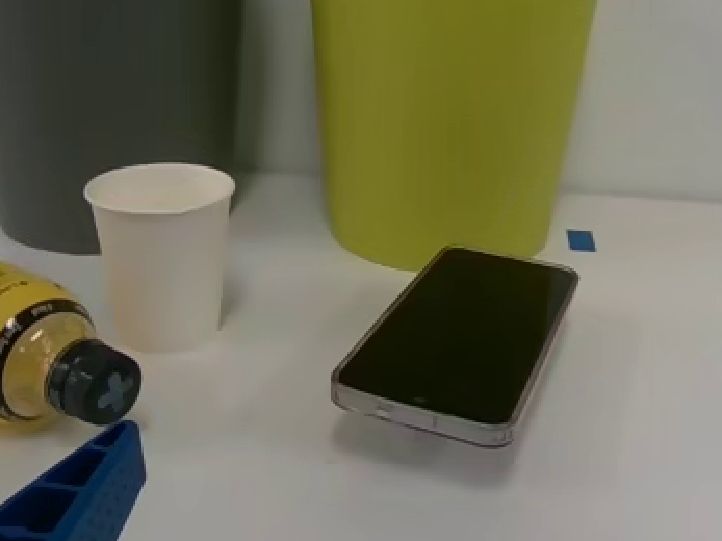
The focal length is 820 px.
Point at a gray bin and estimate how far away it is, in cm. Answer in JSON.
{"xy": [94, 53], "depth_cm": 46.4}
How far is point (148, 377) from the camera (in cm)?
39.9
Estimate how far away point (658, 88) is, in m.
0.654
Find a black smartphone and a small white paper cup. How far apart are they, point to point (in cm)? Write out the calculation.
Black smartphone: pixel (460, 342), depth ≈ 37.4 cm
Small white paper cup: pixel (163, 252), depth ≈ 39.2 cm
Offset across the image ≈ 14.8 cm
Depth offset = 39.2 − 37.4 = 1.8 cm
Straight-line distance = √(offset across the image² + depth offset²) = √(14.8² + 1.8²) = 14.9 cm
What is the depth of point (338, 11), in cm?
48.3
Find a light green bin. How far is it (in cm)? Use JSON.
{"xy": [460, 78], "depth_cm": 47.4}
